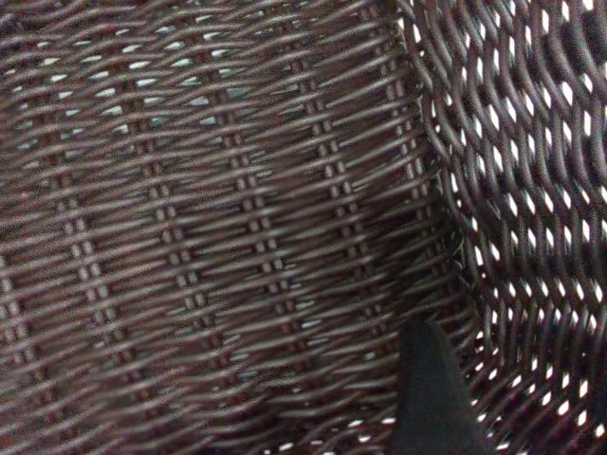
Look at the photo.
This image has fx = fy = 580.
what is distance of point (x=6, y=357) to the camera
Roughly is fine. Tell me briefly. The camera's distance to point (x=6, y=357) comes out to 179 millimetres.
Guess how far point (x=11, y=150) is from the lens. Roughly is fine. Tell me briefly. Point (x=11, y=150) has a depth from the camera of 184 millimetres.
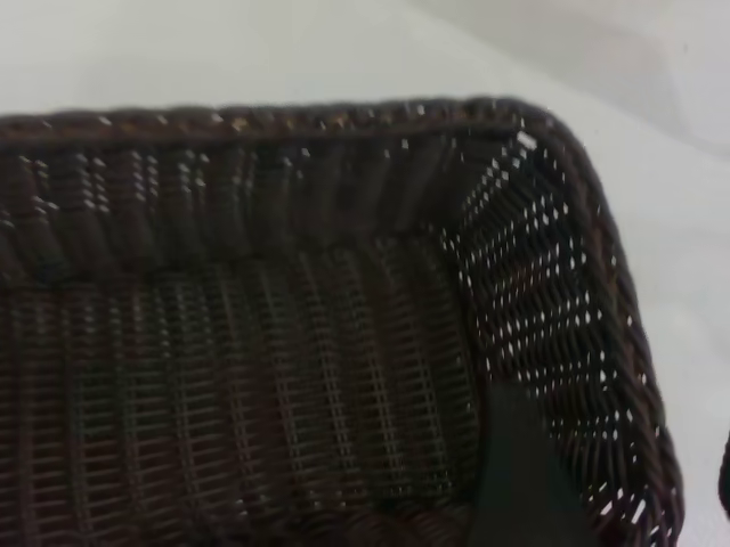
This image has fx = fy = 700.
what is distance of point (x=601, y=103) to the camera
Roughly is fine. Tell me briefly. The camera's distance to point (x=601, y=103) comes out to 466 millimetres.
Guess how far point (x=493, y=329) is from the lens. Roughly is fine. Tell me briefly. Point (x=493, y=329) has a depth from the camera of 360 millimetres.
